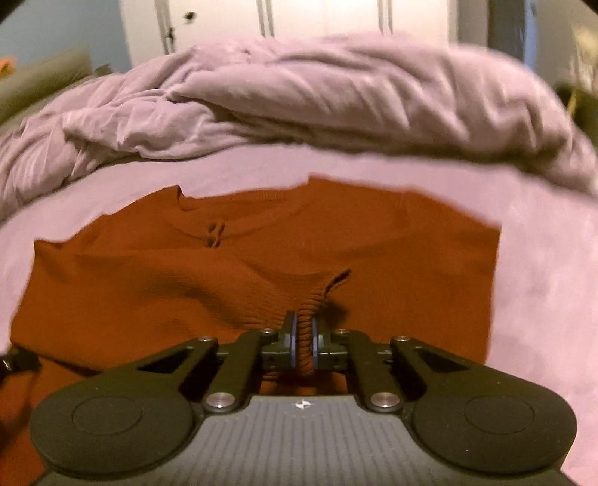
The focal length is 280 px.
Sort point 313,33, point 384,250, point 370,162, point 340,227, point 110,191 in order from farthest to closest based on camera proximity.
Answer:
point 313,33, point 110,191, point 370,162, point 340,227, point 384,250

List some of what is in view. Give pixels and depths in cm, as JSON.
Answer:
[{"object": "crumpled lilac duvet", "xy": [299, 97], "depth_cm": 35.8}]

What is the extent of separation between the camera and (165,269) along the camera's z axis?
174 mm

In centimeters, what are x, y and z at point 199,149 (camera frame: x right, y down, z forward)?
(-18.0, -18.0, 43.9)

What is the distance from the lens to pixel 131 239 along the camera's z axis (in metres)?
0.265

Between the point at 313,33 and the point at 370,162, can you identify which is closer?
the point at 370,162

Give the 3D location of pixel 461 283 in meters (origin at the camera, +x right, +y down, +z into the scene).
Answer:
(0.114, 0.022, 0.179)

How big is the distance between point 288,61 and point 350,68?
135 millimetres

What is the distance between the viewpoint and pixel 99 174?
19.18 inches

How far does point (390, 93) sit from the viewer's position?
0.315 metres

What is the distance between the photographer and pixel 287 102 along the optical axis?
367 millimetres

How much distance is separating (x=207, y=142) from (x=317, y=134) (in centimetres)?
19.0

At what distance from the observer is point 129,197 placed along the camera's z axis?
37.3 centimetres

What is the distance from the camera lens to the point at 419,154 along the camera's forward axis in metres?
0.356

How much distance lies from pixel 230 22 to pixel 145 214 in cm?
193.3

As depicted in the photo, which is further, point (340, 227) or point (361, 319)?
point (340, 227)

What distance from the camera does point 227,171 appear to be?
37.7cm

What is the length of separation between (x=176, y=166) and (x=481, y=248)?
1.490 ft
